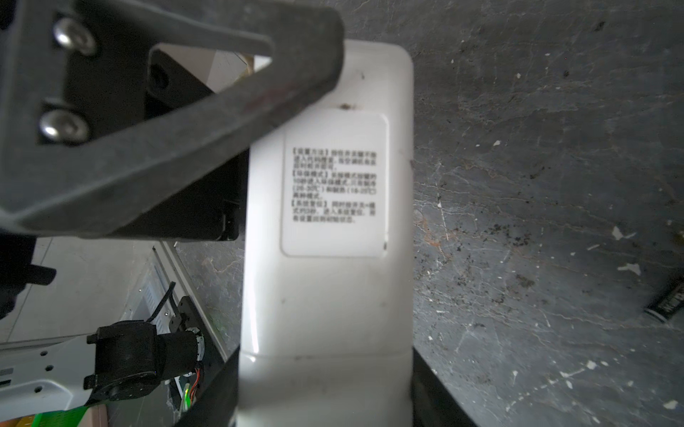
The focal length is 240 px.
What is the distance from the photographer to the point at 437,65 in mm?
295

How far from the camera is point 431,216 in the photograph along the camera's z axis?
259 millimetres

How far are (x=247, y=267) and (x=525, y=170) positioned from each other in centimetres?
26.5

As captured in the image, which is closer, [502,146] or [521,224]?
[521,224]

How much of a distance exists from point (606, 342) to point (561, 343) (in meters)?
0.025

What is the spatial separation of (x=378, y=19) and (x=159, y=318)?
2.192 ft

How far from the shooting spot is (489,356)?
20.7cm

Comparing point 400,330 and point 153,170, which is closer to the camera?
point 153,170

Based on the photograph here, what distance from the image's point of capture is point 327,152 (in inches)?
2.61

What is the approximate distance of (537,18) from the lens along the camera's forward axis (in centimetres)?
24.6

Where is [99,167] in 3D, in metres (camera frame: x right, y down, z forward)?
(-0.044, -0.009, 0.047)

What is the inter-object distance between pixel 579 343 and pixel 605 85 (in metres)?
0.202

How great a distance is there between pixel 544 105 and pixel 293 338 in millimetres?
297

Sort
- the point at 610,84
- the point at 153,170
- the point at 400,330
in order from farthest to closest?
the point at 610,84 → the point at 400,330 → the point at 153,170

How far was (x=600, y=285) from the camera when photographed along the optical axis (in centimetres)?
18.2

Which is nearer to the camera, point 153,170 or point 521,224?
point 153,170

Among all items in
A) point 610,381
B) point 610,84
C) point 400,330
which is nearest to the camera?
point 400,330

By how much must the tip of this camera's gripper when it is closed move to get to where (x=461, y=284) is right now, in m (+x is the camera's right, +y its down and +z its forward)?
(0.130, 0.013, 0.135)

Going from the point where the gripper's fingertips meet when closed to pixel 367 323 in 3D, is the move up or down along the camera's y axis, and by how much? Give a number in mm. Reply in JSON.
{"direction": "up", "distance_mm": 21}

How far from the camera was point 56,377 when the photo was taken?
260mm

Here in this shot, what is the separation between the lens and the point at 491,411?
19.9cm

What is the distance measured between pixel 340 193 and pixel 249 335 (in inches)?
1.77

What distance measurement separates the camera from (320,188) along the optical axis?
0.066m

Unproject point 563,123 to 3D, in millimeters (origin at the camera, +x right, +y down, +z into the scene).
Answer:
(213, -77, 216)

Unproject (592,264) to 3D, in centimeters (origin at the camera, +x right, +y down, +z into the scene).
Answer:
(20.7, 3.7, 18.7)

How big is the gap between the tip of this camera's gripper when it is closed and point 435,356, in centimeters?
18.6

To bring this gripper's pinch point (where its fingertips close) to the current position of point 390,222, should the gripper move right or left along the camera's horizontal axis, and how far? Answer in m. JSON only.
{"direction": "right", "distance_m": 0.019}
